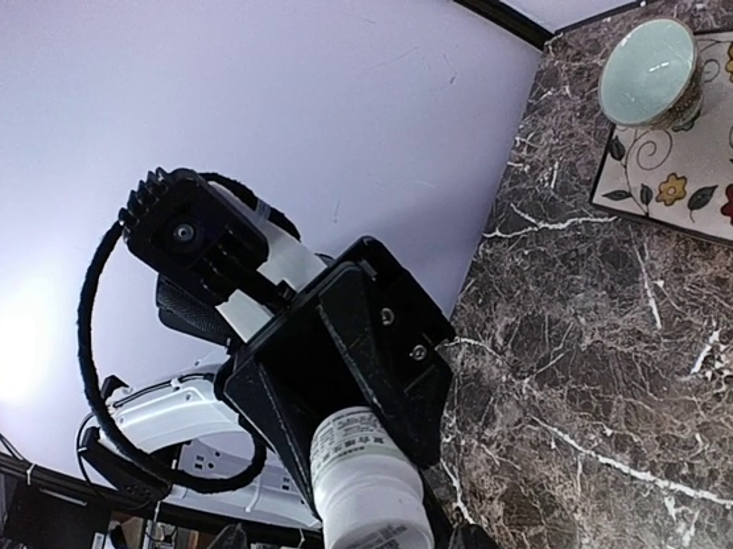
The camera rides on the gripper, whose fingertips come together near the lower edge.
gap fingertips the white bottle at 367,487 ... 1.5 cm
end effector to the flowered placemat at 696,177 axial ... 26.2 cm
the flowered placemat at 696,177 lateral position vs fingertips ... right by 29.8 cm
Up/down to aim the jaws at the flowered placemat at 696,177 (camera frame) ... up
